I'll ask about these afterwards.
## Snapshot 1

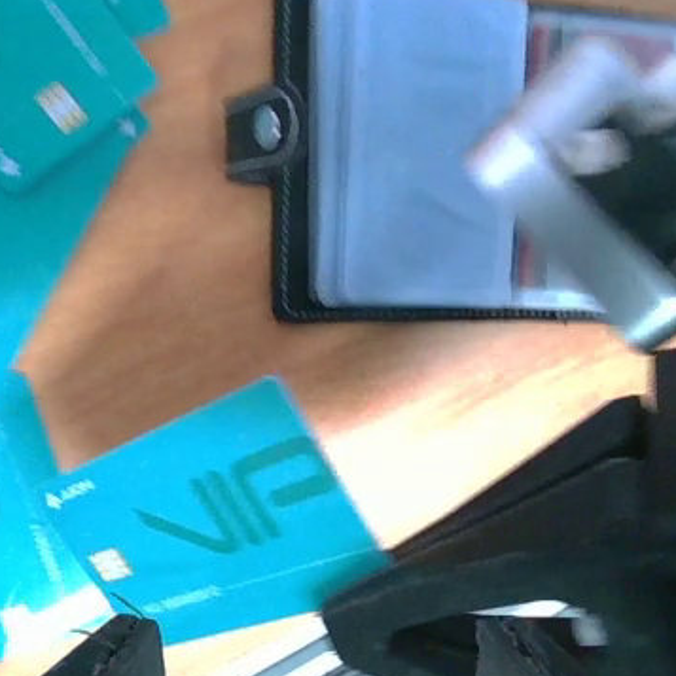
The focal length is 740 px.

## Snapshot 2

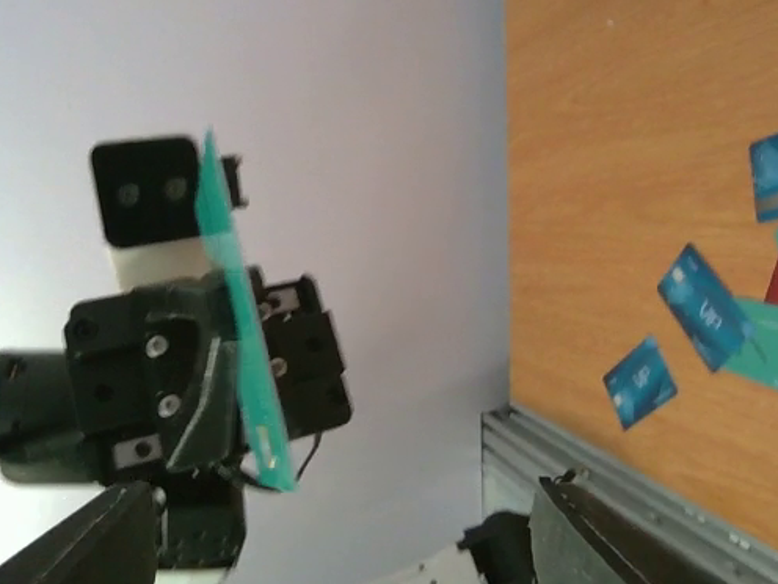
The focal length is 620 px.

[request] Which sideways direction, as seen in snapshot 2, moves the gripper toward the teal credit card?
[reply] right
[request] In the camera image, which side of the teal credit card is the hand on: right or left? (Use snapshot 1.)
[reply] right
